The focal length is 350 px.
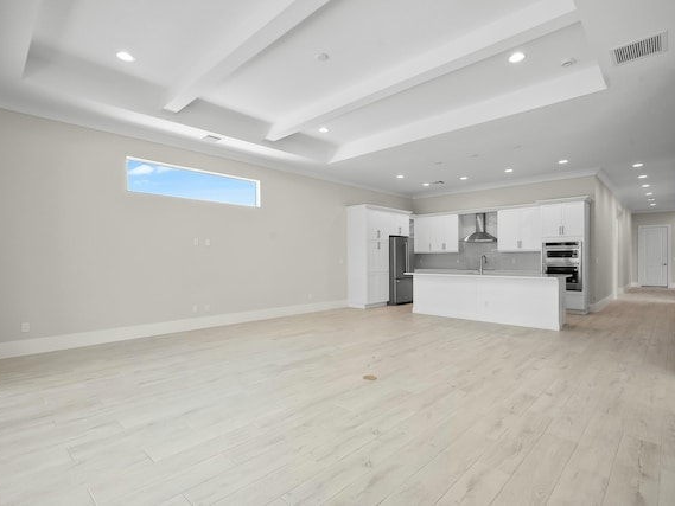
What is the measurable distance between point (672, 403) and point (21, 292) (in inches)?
264

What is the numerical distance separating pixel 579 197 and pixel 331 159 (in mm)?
5064

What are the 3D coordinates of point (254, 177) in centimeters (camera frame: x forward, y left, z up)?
(665, 157, 144)

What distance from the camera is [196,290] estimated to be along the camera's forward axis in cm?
579

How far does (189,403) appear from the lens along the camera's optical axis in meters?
2.82

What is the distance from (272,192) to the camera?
6.91m

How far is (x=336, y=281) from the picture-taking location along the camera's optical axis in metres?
8.08

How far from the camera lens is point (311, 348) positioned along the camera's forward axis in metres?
4.43

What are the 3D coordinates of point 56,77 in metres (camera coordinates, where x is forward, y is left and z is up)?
(3.88, 3.08, 1.93)

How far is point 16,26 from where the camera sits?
2.96m

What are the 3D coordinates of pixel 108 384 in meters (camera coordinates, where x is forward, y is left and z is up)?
(3.28, 2.12, -1.22)

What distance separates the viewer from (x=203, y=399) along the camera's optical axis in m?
2.88

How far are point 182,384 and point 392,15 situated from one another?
149 inches

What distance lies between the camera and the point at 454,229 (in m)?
9.09

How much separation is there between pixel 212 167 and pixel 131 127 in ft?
4.47

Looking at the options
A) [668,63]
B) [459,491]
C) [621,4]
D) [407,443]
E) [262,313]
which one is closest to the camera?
[459,491]

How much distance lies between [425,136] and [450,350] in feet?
10.3

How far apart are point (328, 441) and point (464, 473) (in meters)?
0.81

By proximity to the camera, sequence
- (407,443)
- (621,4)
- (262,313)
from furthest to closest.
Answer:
(262,313)
(621,4)
(407,443)

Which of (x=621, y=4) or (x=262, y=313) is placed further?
(x=262, y=313)

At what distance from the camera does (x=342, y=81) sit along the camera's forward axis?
4160 millimetres

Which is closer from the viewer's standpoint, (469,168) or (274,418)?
(274,418)
